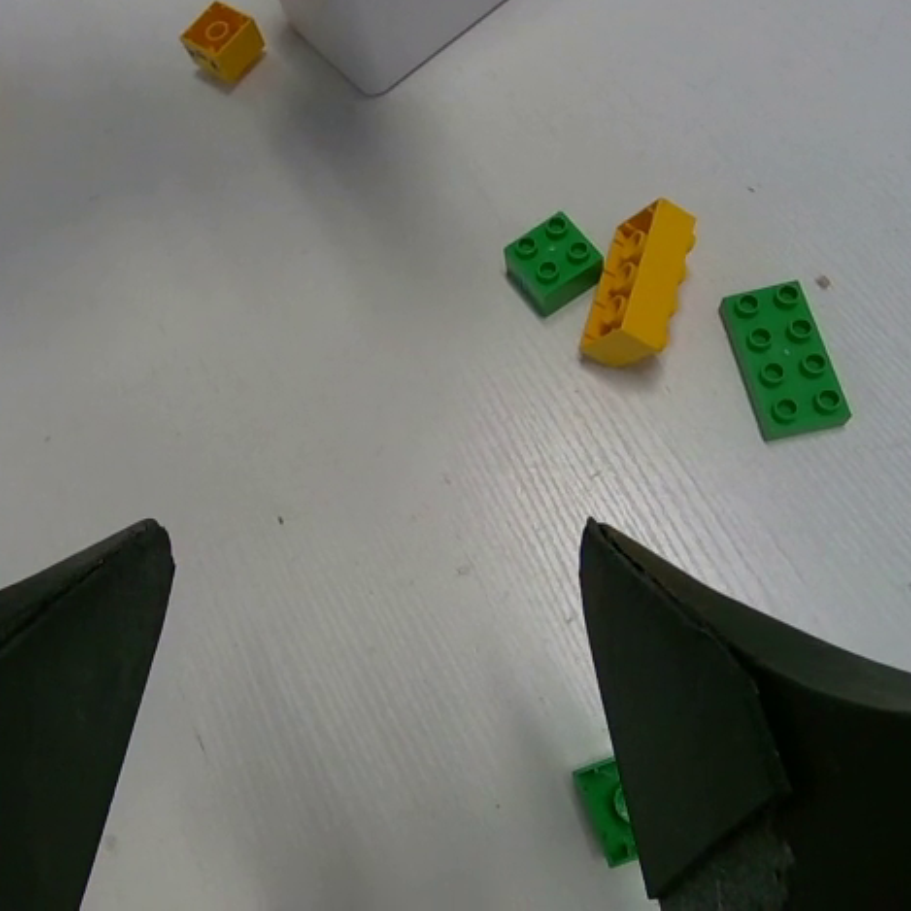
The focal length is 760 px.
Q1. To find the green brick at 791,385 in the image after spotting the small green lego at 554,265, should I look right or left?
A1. right

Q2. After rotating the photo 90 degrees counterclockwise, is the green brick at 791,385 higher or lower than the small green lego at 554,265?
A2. higher

